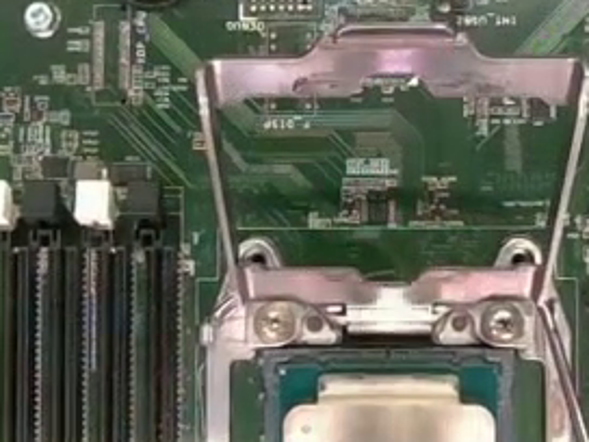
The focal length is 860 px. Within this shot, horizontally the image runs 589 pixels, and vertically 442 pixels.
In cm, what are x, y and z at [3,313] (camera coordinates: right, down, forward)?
(-6.1, 1.9, 18.5)

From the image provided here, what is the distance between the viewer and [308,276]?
18.0cm

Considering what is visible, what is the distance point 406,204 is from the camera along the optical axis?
18.1 cm

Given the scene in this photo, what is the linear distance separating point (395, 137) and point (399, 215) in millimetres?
17

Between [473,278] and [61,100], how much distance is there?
0.095 metres

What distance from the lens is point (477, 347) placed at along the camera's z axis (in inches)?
6.87

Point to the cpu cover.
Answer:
[295,79]

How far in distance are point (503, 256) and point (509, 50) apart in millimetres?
43

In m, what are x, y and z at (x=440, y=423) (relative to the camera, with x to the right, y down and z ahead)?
(0.029, 0.040, 0.172)

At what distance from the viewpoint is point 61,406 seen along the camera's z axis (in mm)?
186

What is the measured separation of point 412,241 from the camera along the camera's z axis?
180 mm

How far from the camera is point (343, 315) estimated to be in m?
0.177

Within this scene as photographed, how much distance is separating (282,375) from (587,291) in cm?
6.5

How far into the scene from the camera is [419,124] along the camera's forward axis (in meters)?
0.180

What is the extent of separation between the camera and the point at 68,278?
18.3cm
